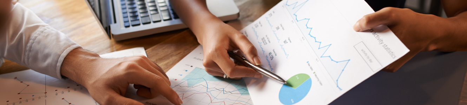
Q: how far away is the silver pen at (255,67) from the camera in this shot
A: 46.3 cm.
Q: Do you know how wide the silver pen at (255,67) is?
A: 0.9 cm.
